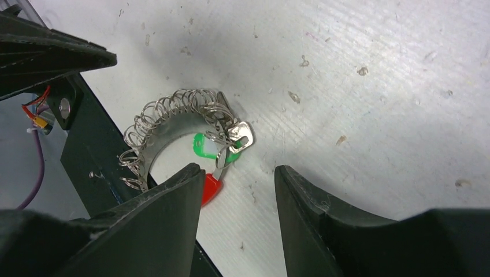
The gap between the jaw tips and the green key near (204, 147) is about 2.9 inches.
